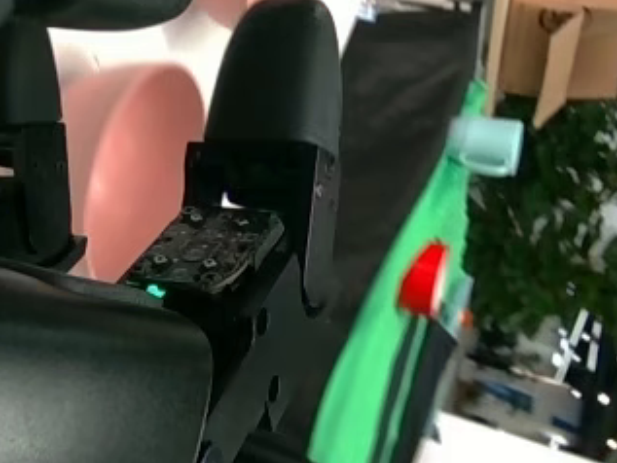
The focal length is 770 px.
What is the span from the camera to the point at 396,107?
104.6cm

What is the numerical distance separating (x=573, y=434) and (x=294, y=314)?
5.006 meters

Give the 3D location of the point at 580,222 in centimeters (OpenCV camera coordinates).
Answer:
(127.1, -4.9, 376.0)

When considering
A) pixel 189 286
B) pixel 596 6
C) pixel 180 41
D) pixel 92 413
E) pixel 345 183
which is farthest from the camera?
pixel 596 6

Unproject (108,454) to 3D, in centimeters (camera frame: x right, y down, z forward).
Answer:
(-1.8, 2.0, 7.1)

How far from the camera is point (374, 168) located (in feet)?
3.299

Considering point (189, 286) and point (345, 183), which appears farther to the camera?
point (345, 183)

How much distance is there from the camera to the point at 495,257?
3749 mm

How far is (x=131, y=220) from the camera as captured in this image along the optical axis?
0.403 m

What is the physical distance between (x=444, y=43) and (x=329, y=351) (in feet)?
1.558

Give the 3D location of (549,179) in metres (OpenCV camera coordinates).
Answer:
(1.117, -0.247, 3.702)

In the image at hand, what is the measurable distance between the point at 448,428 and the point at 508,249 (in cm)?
187.1

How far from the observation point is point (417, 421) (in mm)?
1455

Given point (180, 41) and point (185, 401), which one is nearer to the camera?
point (185, 401)

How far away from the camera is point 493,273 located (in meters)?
3.779

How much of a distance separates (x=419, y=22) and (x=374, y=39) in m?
0.073

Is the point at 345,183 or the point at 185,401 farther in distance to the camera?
the point at 345,183

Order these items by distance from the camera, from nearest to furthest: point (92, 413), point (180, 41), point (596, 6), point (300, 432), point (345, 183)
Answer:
point (92, 413)
point (180, 41)
point (300, 432)
point (345, 183)
point (596, 6)

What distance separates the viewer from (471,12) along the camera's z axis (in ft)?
3.681

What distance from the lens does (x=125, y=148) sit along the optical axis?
39.6cm

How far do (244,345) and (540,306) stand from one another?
3885 mm

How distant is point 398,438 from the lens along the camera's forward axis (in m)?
1.351

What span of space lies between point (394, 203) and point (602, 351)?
405.1 centimetres
